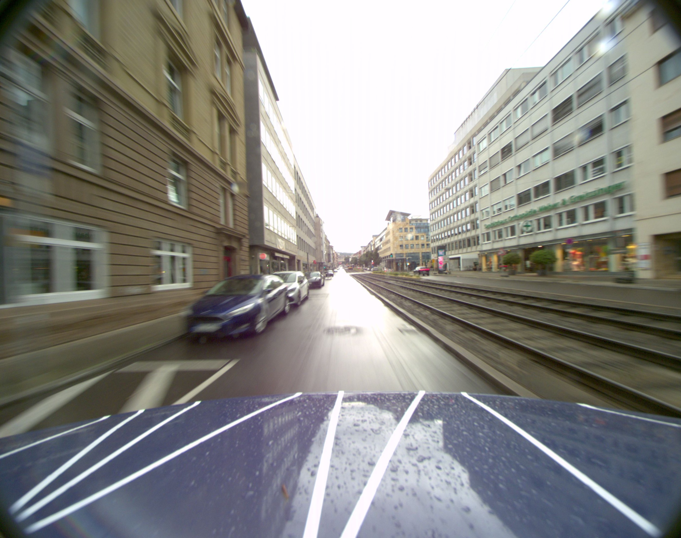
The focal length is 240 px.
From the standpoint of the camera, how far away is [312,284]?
1999 cm

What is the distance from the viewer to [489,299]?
11.4 meters

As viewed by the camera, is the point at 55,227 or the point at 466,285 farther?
the point at 466,285

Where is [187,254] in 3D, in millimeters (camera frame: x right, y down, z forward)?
(-6196, -666, 9601)

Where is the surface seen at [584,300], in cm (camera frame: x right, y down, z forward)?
(1016, 121, 1000)

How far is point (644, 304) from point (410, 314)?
864cm

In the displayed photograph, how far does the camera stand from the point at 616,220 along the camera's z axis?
1739 centimetres

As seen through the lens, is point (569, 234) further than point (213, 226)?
Yes

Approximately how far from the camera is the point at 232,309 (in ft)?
18.1

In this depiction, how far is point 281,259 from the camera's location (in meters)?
25.6

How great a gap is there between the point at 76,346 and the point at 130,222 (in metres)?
3.51

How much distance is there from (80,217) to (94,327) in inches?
103

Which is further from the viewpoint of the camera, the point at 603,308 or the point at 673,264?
the point at 673,264

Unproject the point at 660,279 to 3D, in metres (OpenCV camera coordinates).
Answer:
(19.02, 0.47, 14.29)

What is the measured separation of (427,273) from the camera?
3815cm

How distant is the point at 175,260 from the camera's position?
353 inches

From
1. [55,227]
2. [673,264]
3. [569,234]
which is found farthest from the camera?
[569,234]

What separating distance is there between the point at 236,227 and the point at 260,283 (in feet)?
27.5

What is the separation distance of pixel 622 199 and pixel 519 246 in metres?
8.19

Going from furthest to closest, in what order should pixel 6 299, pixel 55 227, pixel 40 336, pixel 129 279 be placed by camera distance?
pixel 129 279 > pixel 55 227 > pixel 40 336 > pixel 6 299

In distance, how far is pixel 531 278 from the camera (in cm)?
2144

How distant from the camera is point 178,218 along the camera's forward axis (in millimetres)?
8993

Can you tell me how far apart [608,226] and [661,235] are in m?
4.45
